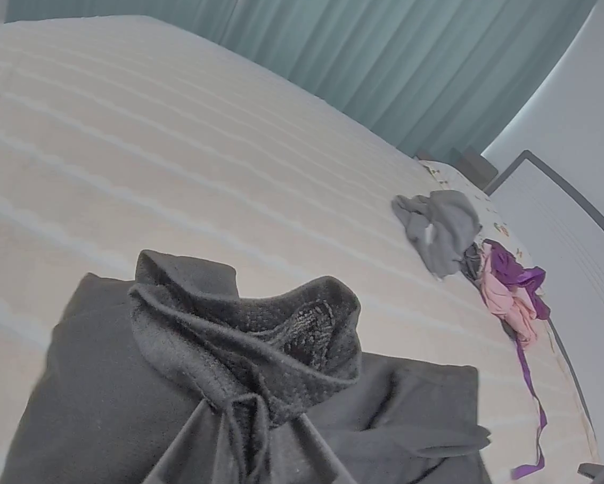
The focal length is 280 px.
For this image, determine the depth of the spot at (274, 211). A rough figure will do.
=> 14 inches
For this image, determine the depth of the spot at (339, 94). A rough figure will do.
=> 57 inches
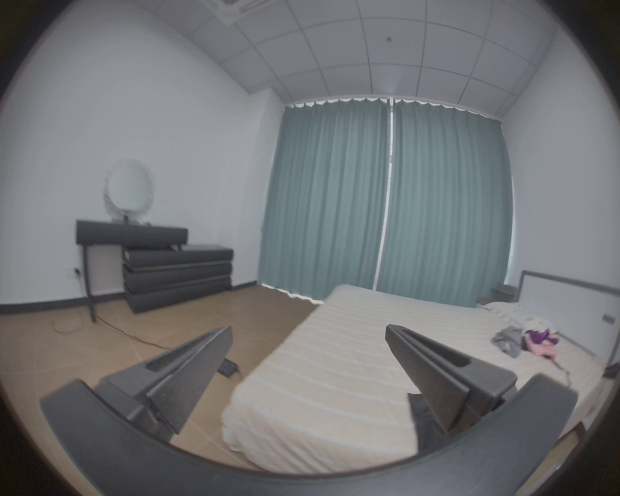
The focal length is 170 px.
For this image, determine the depth of the spot at (350, 297). A rough figure will do.
=> 51 inches
For this image, determine the depth of the spot at (373, 263). A rough figure will do.
=> 73 inches
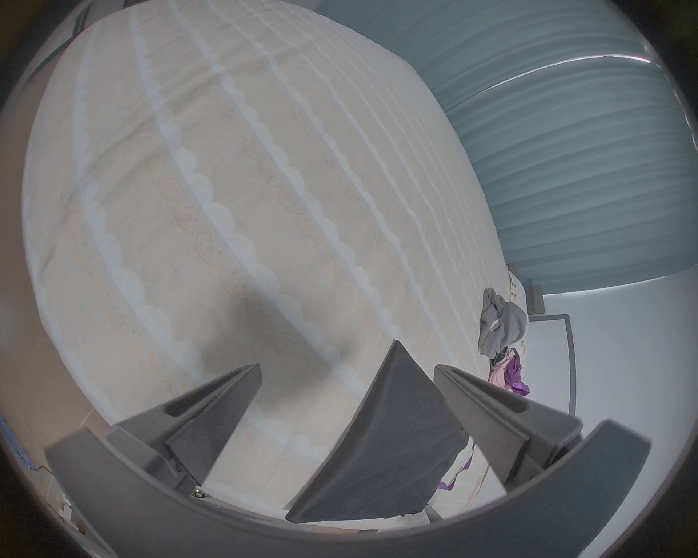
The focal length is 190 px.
For this image, determine the depth of the spot at (269, 363). A rough figure will do.
=> 5 inches
For this image, determine the depth of the spot at (521, 246). A rough figure will do.
=> 47 inches
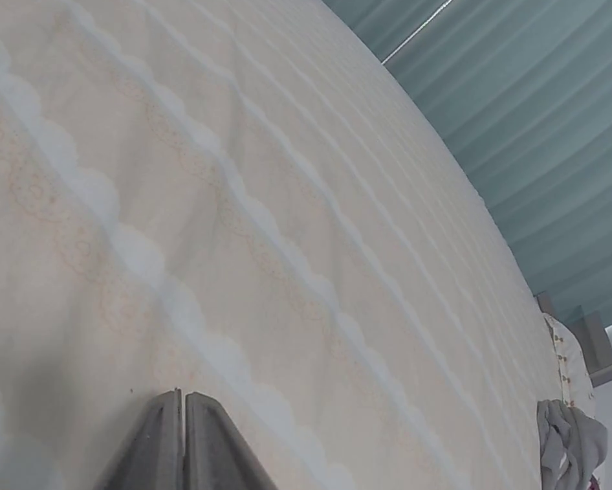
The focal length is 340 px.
For this image, determine the depth of the spot at (301, 82). A rough figure will do.
=> 13 inches
For this image, determine the depth of the spot at (121, 272). A rough figure will do.
=> 4 inches
